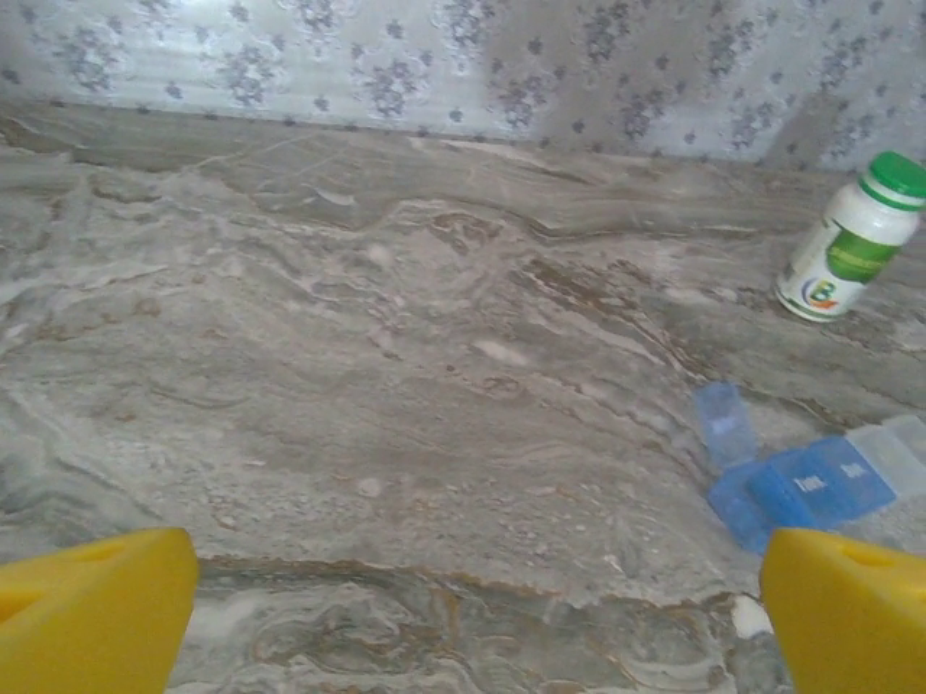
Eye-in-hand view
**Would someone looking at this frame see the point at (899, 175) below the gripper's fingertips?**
No

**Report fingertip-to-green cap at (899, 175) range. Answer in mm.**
About 377 millimetres

